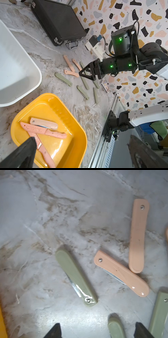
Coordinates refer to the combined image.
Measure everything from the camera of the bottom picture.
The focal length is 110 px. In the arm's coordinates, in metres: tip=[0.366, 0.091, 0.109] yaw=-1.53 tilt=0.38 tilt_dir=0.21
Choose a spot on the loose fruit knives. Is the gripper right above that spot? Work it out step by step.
Loose fruit knives: pixel (137, 235)
Spot straight below the gripper: (103, 291)
Error right in the picture ≈ 0.049 m
Error up in the picture ≈ 0.083 m
Picture right, in the arm's axes = (cos(yaw), sin(yaw)) = (cos(-1.53), sin(-1.53)) = (0.041, -0.999)
Picture up, in the arm's axes = (-sin(yaw), cos(yaw)) = (0.999, 0.041)
Move = error right × picture right + error up × picture up = 0.049 × (0.041, -0.999) + 0.083 × (0.999, 0.041) = (0.085, -0.046) m
Target = tip + move = (0.366, 0.091) + (0.085, -0.046) = (0.451, 0.045) m
Distance to move = √(0.085² + (-0.046)²) = 0.097 m
Lined up (within 0.02 m)? 0.097 ≥ 0.02, so no
